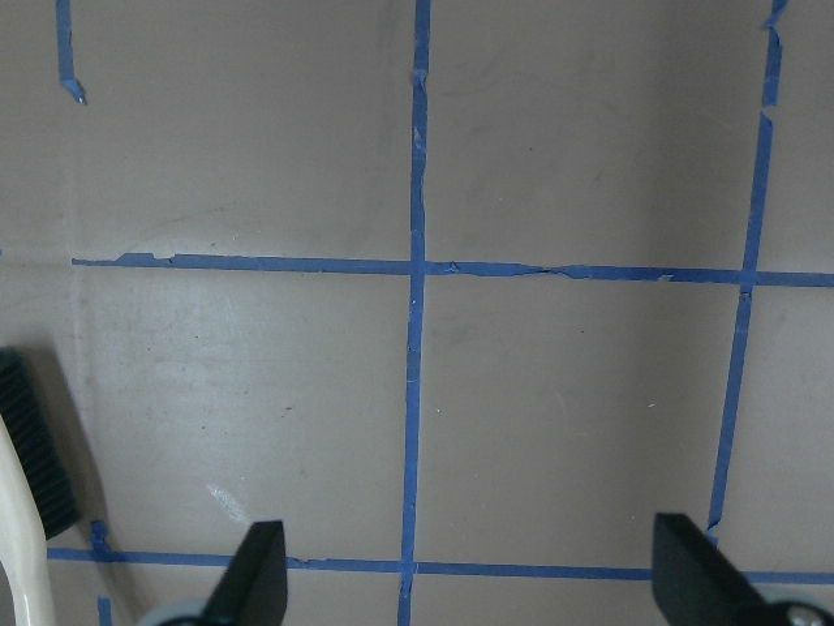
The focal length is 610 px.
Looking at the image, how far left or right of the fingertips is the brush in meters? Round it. Roughly 0.30 m to the left for the brush.
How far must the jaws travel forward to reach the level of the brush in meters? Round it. Roughly 0.28 m.
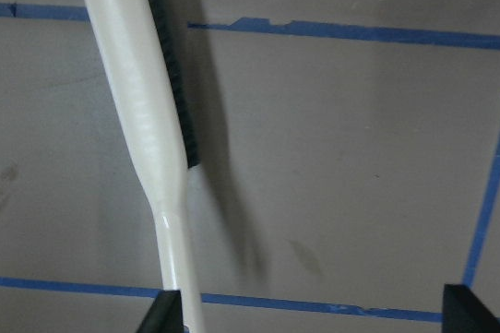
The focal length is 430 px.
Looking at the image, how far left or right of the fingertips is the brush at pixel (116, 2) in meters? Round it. Roughly 0.13 m to the left for the brush.
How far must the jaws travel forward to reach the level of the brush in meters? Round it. Roughly 0.16 m.
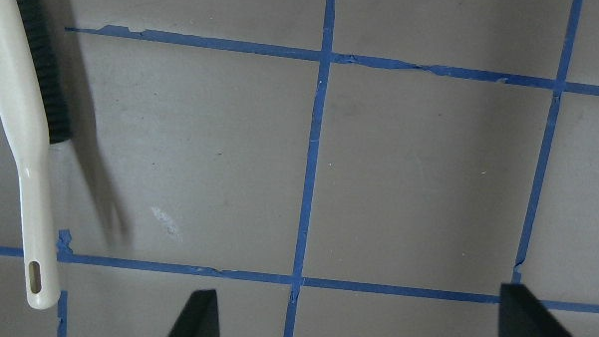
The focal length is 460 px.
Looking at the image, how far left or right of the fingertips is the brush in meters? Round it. Roughly 0.27 m to the left for the brush.
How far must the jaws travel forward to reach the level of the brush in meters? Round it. Roughly 0.25 m.
